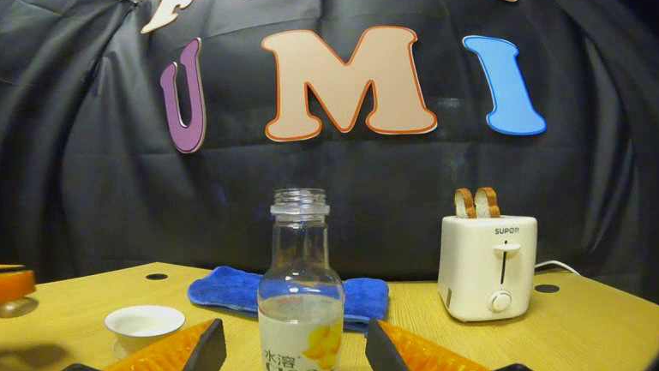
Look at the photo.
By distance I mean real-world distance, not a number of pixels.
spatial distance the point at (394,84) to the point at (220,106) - 47.5 cm
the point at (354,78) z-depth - 64.6 cm
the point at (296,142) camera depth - 67.0 cm
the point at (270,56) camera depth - 67.4 cm
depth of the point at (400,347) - 10.8 cm
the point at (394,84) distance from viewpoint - 63.1 cm
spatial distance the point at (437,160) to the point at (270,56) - 54.0 cm
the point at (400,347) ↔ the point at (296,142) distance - 61.1 cm
